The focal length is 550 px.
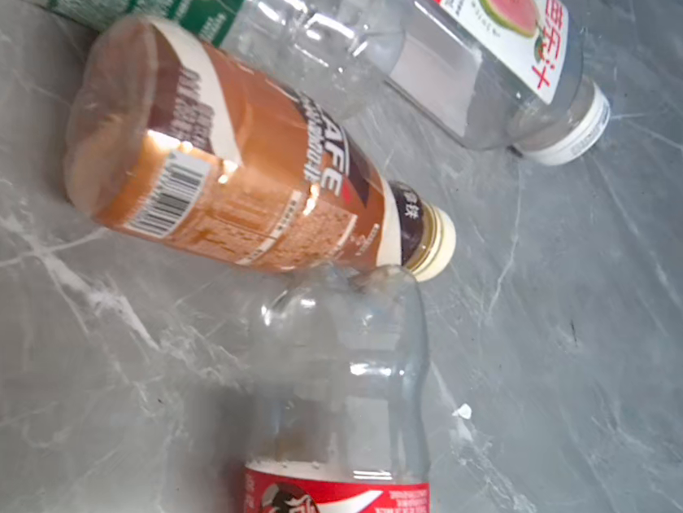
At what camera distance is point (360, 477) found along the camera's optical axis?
0.171 metres

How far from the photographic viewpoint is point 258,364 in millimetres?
221

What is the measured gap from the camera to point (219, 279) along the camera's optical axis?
0.217 m

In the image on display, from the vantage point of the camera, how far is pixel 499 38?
281 millimetres

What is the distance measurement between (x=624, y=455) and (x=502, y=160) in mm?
183

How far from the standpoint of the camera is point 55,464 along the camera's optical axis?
15.9 centimetres

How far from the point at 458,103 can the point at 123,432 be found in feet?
0.709

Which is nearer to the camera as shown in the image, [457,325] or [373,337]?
[373,337]

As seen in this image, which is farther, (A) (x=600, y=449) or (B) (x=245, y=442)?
(A) (x=600, y=449)

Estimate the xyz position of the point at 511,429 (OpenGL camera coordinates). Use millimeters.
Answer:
(85, -87, -321)

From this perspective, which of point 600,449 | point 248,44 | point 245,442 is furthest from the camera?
point 600,449

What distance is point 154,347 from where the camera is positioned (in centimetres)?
19.1

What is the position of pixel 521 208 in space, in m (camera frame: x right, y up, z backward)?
(0.093, 0.022, -0.359)

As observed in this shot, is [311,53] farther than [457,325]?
No

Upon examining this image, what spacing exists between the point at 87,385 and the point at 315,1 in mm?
142

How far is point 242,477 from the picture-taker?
0.677 feet

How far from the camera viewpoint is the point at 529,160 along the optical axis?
1.216 ft

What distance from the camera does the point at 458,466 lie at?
11.39 inches

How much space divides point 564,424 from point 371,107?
0.652 ft

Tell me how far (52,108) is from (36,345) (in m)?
0.079

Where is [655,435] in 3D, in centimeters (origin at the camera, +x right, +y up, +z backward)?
(18.9, -10.9, -41.3)

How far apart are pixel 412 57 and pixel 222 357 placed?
0.520 ft

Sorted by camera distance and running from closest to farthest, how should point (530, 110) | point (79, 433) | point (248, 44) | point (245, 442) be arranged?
point (79, 433) → point (248, 44) → point (245, 442) → point (530, 110)
